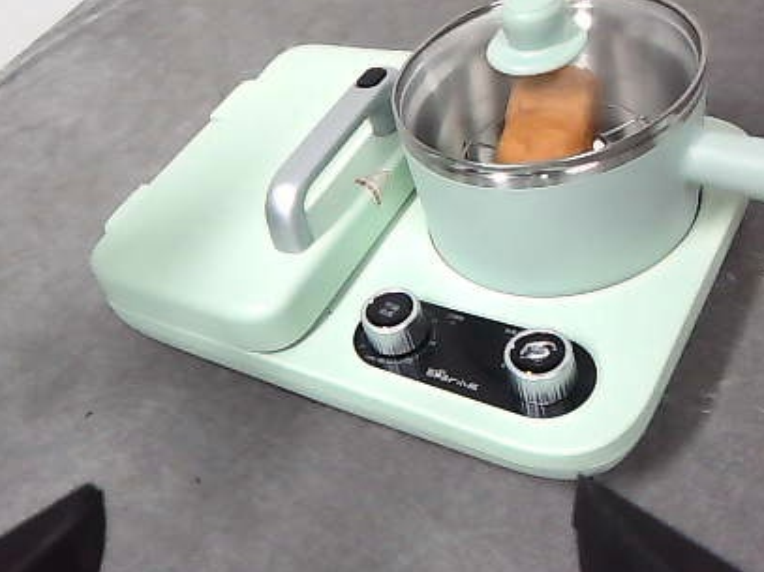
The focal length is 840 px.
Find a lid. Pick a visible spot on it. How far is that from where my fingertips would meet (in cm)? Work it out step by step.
Where the fingertips would meet: at (344, 509), depth ≈ 12.3 cm
Lid: at (642, 45), depth ≈ 44.1 cm
Ahead = object depth - fingertip depth = 44.1 - 12.3 = 31.8 cm
Right of the fingertips ≈ 15.7 cm
Down from the fingertips ≈ -16.5 cm
Distance = sqrt(ahead^2 + right^2 + down^2) = sqrt(31.8^2 + 15.7^2 + (-16.5)^2) = 39.1 cm
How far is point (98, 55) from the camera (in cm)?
92.7
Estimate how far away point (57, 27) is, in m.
1.01
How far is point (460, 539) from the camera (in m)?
0.43
